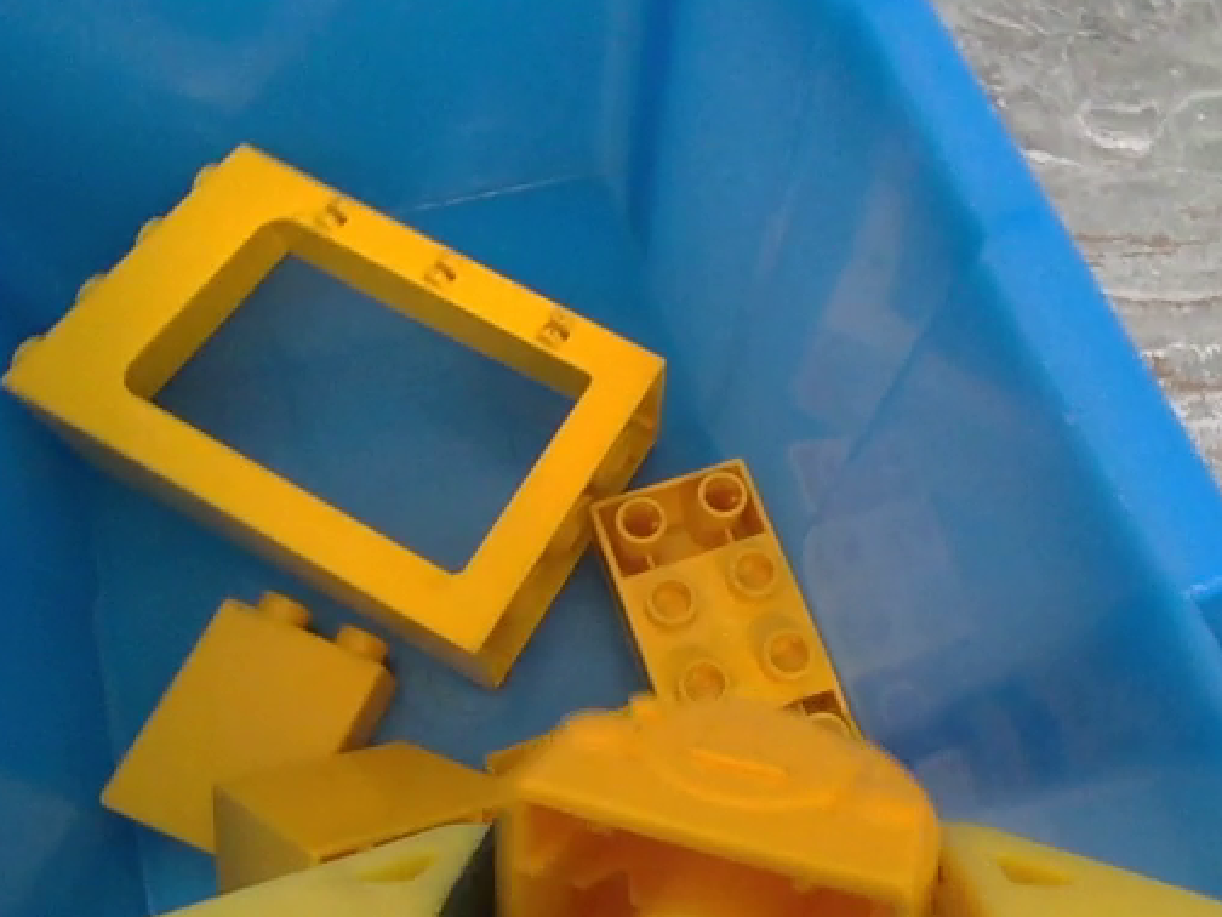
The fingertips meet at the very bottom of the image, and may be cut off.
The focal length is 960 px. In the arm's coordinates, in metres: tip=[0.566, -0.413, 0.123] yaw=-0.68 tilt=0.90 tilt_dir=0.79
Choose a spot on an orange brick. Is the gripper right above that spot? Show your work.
Orange brick: pixel (711, 821)
Spot straight below the gripper: (711, 876)
Gap right in the picture: about -0.002 m
Gap up in the picture: about 0.002 m
Picture right, in the arm's axes = (cos(yaw), sin(yaw)) = (cos(-0.68), sin(-0.68)) = (0.778, -0.629)
Picture up, in the arm's axes = (-sin(yaw), cos(yaw)) = (0.629, 0.778)
Move = gap right * picture right + gap up * picture up = -0.002 * (0.778, -0.629) + 0.002 * (0.629, 0.778) = (0.000, 0.003) m
Target = tip + move = (0.566, -0.413) + (0.000, 0.003) = (0.566, -0.410) m
Length of the move = sqrt(0.000^2 + 0.003^2) = 0.003 m
Lined up (within 0.02 m)? 0.003 < 0.02, so yes
